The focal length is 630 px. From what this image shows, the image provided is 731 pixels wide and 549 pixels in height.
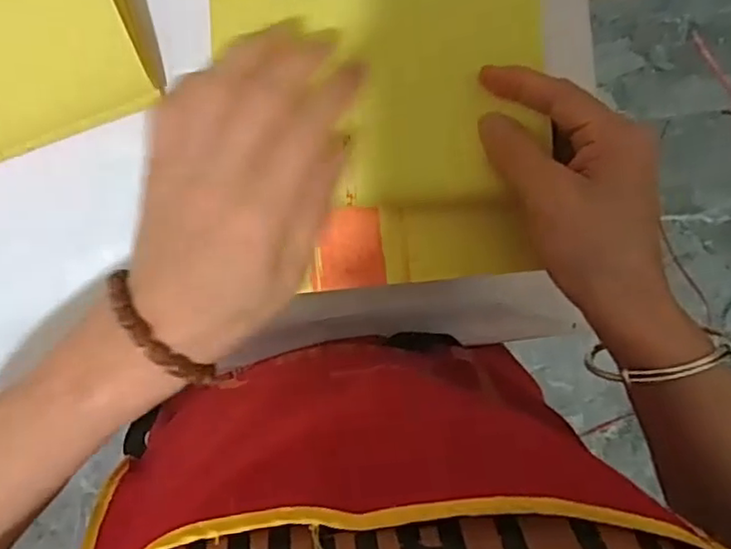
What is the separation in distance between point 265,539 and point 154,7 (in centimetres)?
36.1

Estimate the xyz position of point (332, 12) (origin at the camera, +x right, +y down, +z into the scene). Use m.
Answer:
(-0.017, -0.127, 0.303)

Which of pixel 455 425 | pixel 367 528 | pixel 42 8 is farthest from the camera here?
pixel 42 8

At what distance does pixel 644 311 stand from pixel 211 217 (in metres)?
0.188

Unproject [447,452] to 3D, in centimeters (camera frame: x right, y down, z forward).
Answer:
(2.9, 6.8, 25.0)

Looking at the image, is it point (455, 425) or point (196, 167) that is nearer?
point (196, 167)

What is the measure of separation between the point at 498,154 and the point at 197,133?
0.144 m

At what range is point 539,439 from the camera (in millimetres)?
292

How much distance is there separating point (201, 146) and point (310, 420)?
0.122 m

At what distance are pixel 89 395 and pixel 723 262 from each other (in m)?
1.506

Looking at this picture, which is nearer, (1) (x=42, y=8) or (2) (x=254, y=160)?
(2) (x=254, y=160)

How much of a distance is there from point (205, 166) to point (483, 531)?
15.4cm

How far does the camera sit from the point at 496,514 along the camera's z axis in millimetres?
208

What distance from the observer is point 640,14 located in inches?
52.61

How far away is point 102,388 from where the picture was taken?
247mm

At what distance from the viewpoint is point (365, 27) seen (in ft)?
1.004

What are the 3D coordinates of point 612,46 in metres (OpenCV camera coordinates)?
(0.502, -0.476, 1.381)

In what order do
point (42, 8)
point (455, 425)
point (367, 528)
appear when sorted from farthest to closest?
1. point (42, 8)
2. point (455, 425)
3. point (367, 528)

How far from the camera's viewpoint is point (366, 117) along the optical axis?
0.304 meters

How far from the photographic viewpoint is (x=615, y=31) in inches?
53.63

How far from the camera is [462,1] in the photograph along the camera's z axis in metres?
0.314
